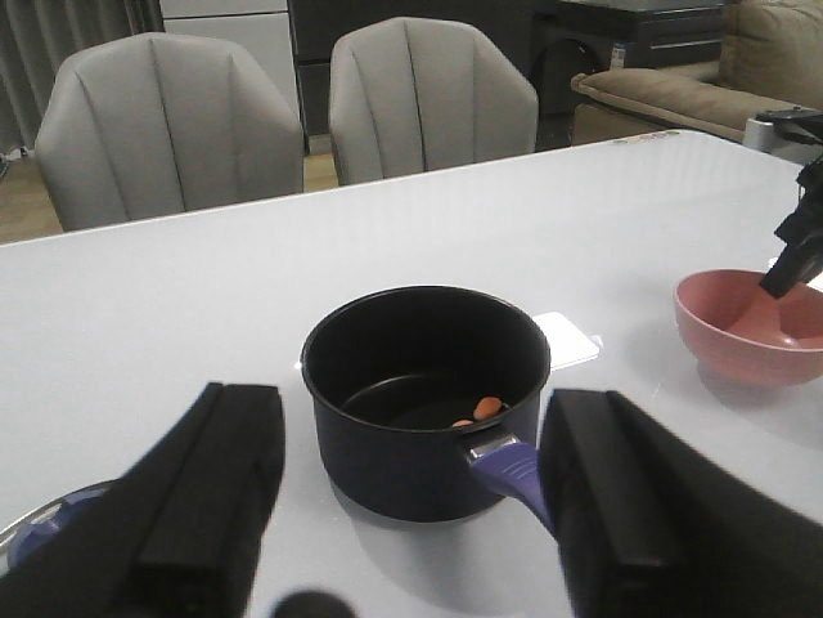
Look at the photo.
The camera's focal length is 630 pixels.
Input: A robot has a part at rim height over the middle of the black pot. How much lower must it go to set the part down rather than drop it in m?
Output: 0.09 m
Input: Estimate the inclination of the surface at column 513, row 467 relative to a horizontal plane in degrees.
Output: 28°
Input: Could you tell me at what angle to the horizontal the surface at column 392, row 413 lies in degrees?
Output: 3°
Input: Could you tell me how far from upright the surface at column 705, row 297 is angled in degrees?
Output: 25°
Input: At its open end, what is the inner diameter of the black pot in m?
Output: 0.15 m
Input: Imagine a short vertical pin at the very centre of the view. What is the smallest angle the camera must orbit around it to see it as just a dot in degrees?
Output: 58°
